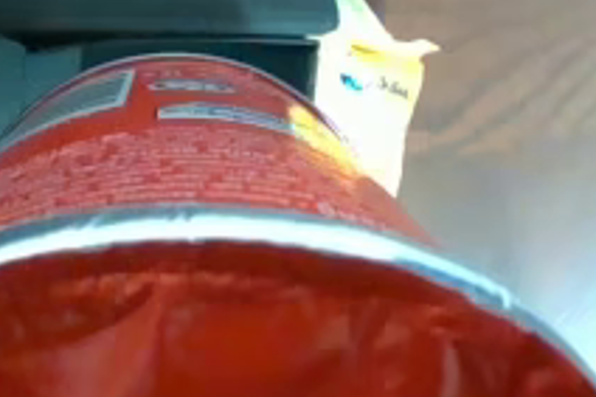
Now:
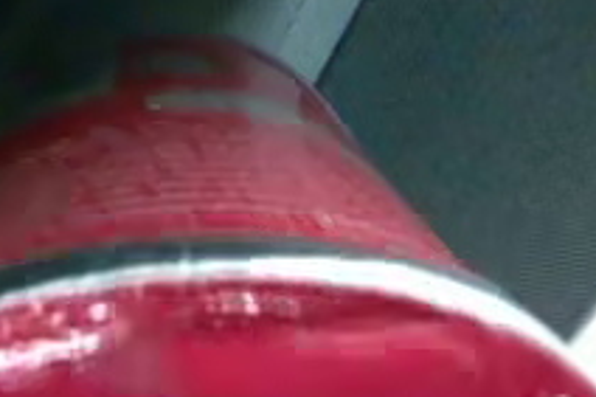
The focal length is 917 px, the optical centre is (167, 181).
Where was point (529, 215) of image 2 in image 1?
hidden
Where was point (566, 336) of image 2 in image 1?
hidden
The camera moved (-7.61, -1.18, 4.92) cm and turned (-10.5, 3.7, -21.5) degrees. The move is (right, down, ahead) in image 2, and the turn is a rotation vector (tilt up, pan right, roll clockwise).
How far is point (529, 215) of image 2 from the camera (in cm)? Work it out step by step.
Same point in image 1: hidden, so can't triangulate
Depth by eye: about 17.8 cm
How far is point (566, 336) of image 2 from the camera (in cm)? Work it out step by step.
Same point in image 1: hidden, so can't triangulate
Depth by eye: about 17.3 cm
